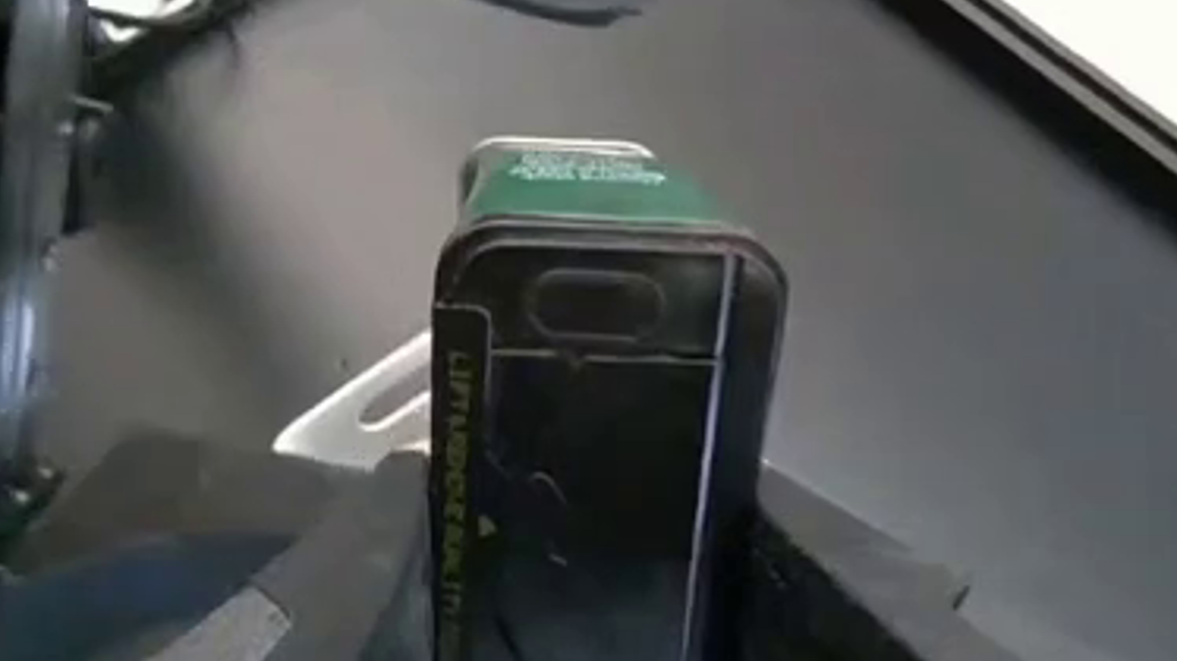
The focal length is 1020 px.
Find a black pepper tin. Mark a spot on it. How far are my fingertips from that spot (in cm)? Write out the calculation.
Where the fingertips would meet: pixel (573, 499), depth ≈ 10.9 cm
Black pepper tin: pixel (596, 495), depth ≈ 8.8 cm
Forward = object depth - fingertip depth = 8.8 - 10.9 = -2.1 cm
Right of the fingertips ≈ 0.0 cm
Down from the fingertips ≈ -0.4 cm
Total distance = √(forward² + right² + down²) = √((-2.1)² + 0.0² + (-0.4)²) = 2.1 cm
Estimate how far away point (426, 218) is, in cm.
49.4
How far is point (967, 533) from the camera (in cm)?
37.7
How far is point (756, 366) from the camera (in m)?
0.086
